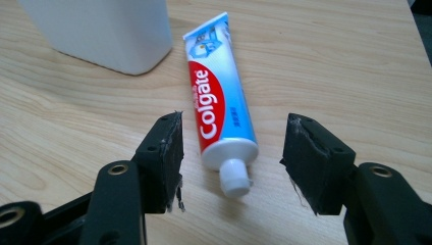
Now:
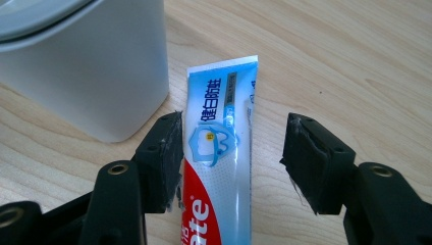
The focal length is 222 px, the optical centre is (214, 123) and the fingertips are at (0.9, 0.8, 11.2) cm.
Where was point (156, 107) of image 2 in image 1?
[163, 55]
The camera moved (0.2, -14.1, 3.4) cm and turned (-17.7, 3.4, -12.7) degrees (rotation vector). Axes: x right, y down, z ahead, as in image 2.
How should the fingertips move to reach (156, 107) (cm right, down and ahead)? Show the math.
Same point in image 1: (163, 55)
Lens distortion: small
With the camera's turn undone = (163, 55) rotated by (17.7, -3.4, 12.7) degrees = (167, -46)
Disparity in y = -46 - 107 = -153 px
Pixels from centre = -46 - 123 = -169 px
Depth = (focal length * move down - pixels from centre * move ahead) / disparity = (222 * (-14.1) - (-169) * 3.4) / (-153) = (-3130.2 - (-574.6)) / (-153) = -2555.6 / (-153) = 16.7 cm
Right of the camera = (x - centre x) * depth / focal length = (156 - 214) * 16.7 / 222 = -4.4 cm
Down from the camera = (y - centre y) * depth / focal length = (107 - 123) * 16.7 / 222 = -1.2 cm
From the fingertips = (right, down, depth) - fingertips = (-4.4, -1.2, 16.7) - (0.9, 0.8, 11.2) = (-5.3, -2.0, 5.5) cm
Between the fingers? no
